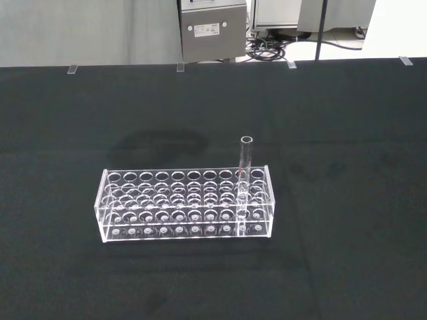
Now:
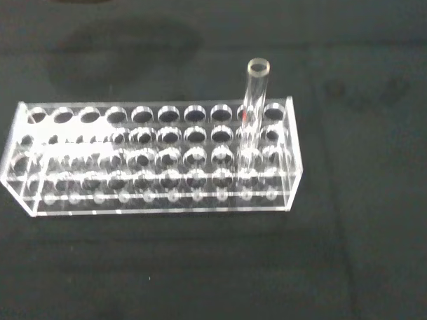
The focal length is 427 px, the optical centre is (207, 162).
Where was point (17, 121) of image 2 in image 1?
[102, 179]
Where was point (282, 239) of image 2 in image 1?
[266, 253]
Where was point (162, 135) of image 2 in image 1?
[189, 186]
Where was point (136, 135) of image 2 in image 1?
[173, 186]
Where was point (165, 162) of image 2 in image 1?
[191, 202]
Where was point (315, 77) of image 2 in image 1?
[284, 162]
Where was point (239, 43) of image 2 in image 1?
[234, 143]
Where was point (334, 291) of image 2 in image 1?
[300, 281]
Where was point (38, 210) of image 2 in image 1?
[108, 238]
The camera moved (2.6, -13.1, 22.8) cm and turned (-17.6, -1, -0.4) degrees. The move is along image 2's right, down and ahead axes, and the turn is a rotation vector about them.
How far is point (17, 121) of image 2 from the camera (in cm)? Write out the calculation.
In image 1: (102, 179)
Lens distortion: small
Corrected for the turn = (102, 179) rotated by (17.6, 1, 0.4) degrees = (107, 44)
Parallax in x = 107 - 17 = 90 px
Pixels from centre = 107 - 207 = -100 px
Depth = (focal length × move right - pixels from centre × move ahead) / parallax = (427 × 2.6 - (-100) × 22.8) / 90 = (1110.2 - (-2280)) / 90 = 3390.2 / 90 = 37.7 cm
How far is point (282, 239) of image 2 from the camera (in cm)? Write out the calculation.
In image 1: (266, 253)
Lens distortion: small
Corrected for the turn = (266, 253) rotated by (17.6, 1, 0.4) degrees = (272, 121)
Parallax in y = 121 - 239 = -118 px
Pixels from centre = 121 - 162 = -41 px
Depth = (focal length × move down - pixels from centre × move ahead) / parallax = (427 × (-13.1) - (-41) × 22.8) / (-118) = (-5593.7 - (-934.8)) / (-118) = -4658.9 / (-118) = 39.5 cm
